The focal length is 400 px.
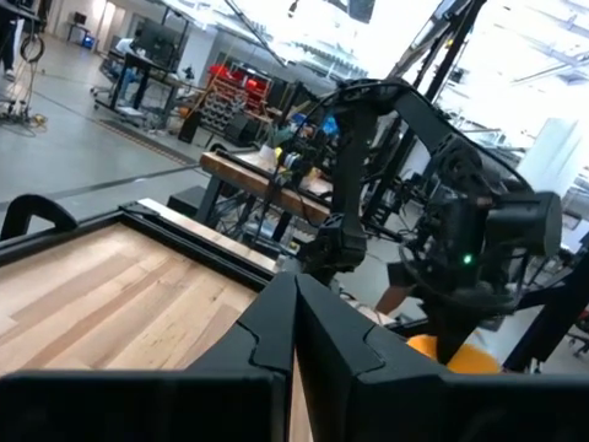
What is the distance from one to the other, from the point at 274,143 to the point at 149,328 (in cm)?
186.8

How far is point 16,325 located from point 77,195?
2.712 metres

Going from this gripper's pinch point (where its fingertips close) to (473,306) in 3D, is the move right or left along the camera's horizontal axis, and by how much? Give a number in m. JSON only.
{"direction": "right", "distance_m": 0.220}

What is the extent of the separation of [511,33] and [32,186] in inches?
190.31

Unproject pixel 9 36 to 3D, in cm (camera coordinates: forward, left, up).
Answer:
(330.8, 252.3, 163.7)

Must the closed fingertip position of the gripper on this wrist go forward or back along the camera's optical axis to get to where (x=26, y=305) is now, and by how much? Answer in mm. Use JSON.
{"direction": "forward", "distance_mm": 298}

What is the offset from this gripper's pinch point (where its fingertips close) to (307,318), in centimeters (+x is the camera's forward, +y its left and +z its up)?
(-2.6, -0.1, 0.0)

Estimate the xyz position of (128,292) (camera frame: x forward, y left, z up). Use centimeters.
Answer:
(51.3, 22.2, -9.6)

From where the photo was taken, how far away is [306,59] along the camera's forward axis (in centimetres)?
496.3

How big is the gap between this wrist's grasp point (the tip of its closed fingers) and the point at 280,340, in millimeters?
43

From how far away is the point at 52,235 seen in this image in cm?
53.0

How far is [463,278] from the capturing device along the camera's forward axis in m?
0.526

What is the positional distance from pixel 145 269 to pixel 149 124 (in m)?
5.139

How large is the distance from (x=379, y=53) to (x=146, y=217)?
4.633 metres

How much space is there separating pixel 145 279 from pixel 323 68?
4847 mm

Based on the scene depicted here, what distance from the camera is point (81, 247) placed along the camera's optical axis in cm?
56.2

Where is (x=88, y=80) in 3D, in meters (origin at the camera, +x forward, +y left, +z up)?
(5.164, 2.782, 1.903)

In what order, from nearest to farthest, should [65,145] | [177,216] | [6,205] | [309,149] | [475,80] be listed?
[177,216], [309,149], [6,205], [65,145], [475,80]

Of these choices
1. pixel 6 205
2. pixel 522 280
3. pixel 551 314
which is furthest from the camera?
pixel 6 205

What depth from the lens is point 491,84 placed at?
4626 mm

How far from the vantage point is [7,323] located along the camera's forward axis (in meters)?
0.373

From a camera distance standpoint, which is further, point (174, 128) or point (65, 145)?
point (174, 128)

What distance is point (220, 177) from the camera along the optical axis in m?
1.712

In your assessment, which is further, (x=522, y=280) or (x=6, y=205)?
(x=6, y=205)

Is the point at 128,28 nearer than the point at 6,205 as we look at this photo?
No

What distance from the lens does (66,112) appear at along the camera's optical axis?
464.3 cm

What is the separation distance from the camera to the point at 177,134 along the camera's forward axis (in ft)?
17.671
